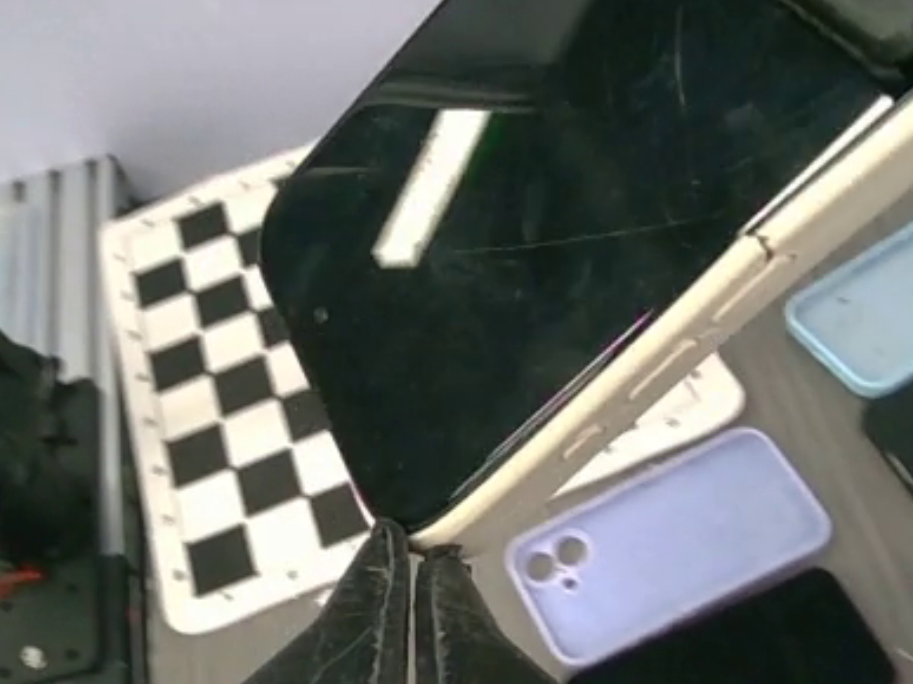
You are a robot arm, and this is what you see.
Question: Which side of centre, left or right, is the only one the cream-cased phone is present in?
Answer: right

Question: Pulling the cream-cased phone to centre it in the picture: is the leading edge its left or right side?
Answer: left

